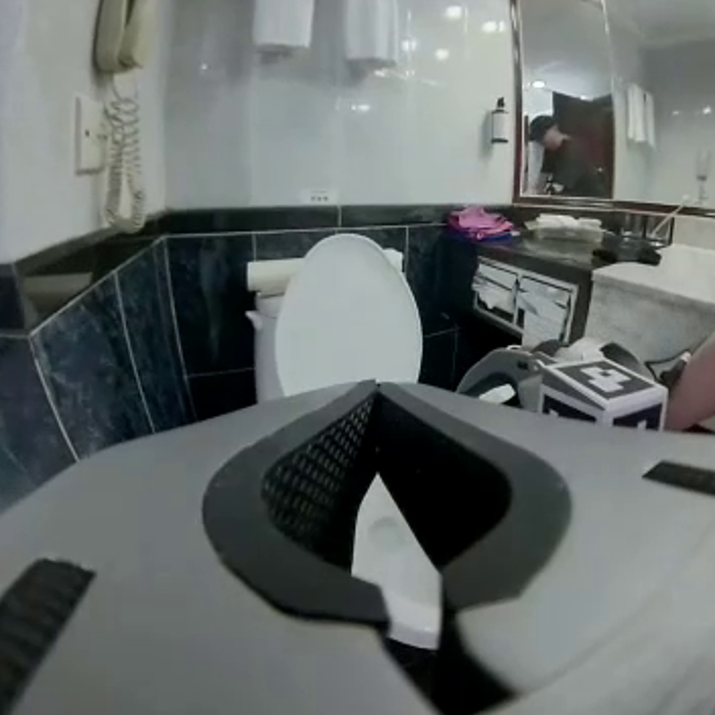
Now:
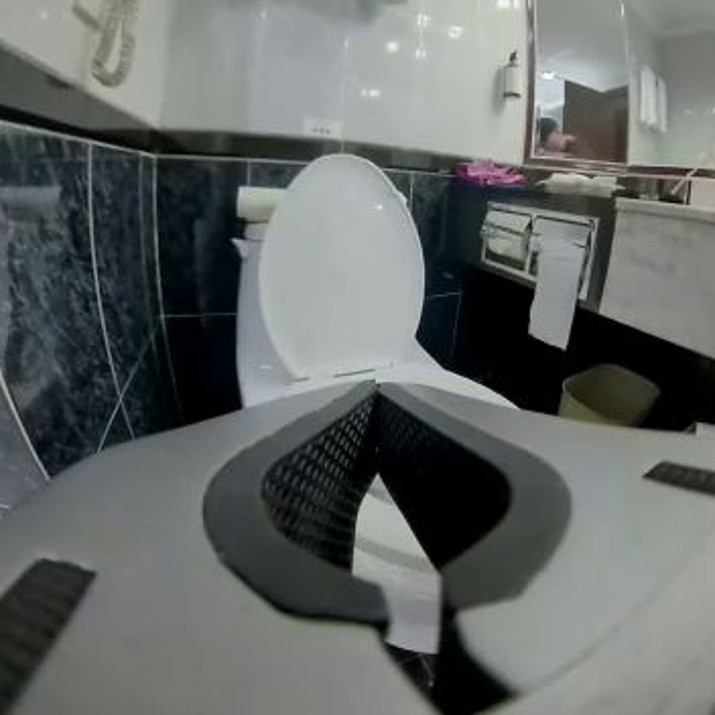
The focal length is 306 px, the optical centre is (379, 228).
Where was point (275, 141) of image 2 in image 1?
[276, 213]
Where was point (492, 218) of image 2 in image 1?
[482, 271]
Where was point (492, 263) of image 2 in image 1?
[483, 311]
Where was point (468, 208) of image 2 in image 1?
[459, 259]
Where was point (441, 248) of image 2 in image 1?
[436, 291]
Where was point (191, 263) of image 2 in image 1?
[208, 329]
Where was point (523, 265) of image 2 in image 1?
[511, 317]
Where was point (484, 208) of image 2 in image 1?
[474, 261]
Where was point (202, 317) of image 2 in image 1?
[222, 374]
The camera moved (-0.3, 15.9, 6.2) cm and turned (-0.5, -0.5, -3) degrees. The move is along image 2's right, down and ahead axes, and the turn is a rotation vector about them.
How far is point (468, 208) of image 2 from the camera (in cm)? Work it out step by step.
In image 1: (459, 259)
Lens distortion: small
Without the rotation = (459, 259) rotated by (0.5, 0.5, 3) degrees = (460, 261)
Disparity in y = 261 - 208 = 53 px
Pixels from centre = 261 - 228 = 33 px
Depth = (focal length * move down - pixels from centre * move ahead) / disparity = (306 * 15.9 - 33 * 6.2) / 53 = (4865.4 - 204.6) / 53 = 4660.8 / 53 = 87.9 cm
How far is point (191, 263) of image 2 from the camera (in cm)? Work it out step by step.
In image 1: (208, 329)
Lens distortion: too large to triangulate
Estimated depth ~ 70.3 cm
